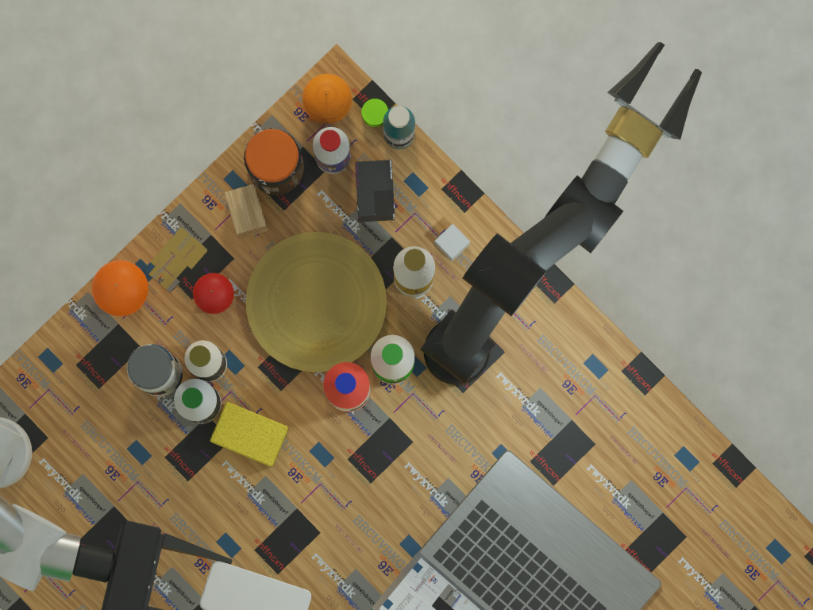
1. What's the distance from my viewpoint to the phone @ (x=249, y=591)?
~3.01 m
2. Range to the bottle @ (x=206, y=360)?
~3.19 m
3. Is distance camera to the jar @ (x=274, y=161) smaller than 1.5 m?
no
4. What depth would a depth sensor at the camera report for pixel (x=449, y=521)?
~3.32 m
5. If I'm looking through this camera, how far away is pixel (x=513, y=484)?
~3.32 m
6. Would pixel (x=566, y=182) be farther from the viewpoint than pixel (x=155, y=380)?
yes
